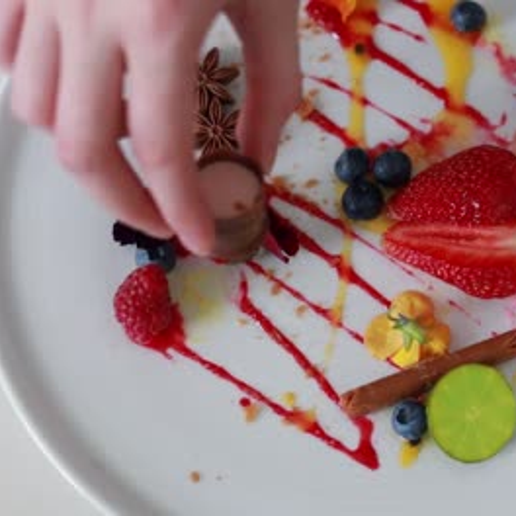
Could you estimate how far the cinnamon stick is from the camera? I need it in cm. 53.4 cm.
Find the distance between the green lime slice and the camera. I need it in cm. 52.7 cm.
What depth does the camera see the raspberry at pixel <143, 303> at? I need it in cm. 53.8 cm.
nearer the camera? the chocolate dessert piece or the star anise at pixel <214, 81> The chocolate dessert piece.
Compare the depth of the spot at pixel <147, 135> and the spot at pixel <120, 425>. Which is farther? The spot at pixel <120, 425>.
